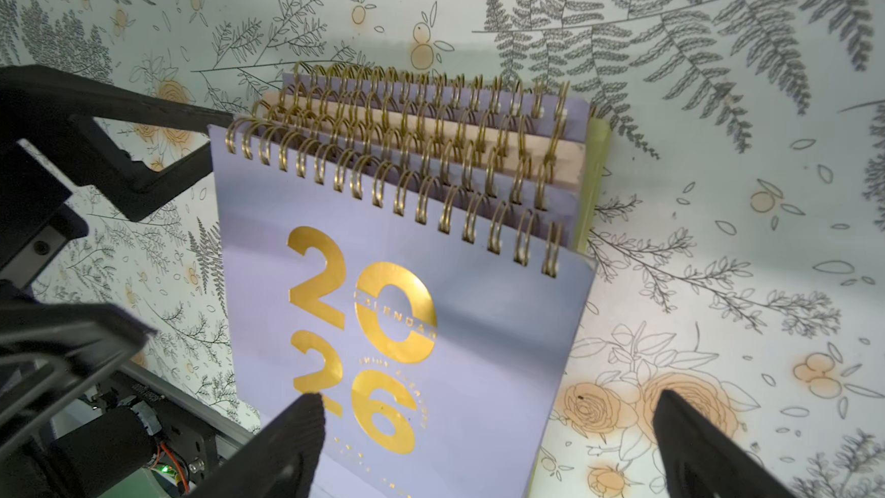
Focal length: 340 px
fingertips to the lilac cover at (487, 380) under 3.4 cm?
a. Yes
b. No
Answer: a. Yes
